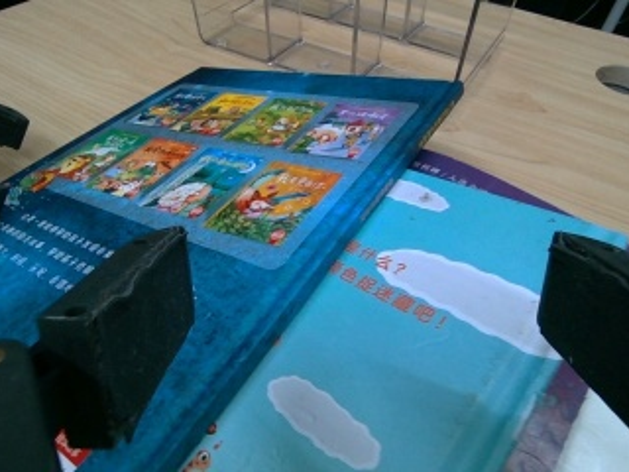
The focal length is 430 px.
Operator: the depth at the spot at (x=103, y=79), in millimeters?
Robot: 354 mm
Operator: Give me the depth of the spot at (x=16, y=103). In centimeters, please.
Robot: 33.5 cm
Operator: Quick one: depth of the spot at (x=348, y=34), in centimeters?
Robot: 40.4 cm
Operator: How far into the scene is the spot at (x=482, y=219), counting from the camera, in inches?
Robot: 6.4 in
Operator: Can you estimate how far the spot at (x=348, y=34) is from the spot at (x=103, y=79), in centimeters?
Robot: 22.1 cm
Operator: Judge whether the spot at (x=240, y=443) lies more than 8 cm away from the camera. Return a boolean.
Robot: True
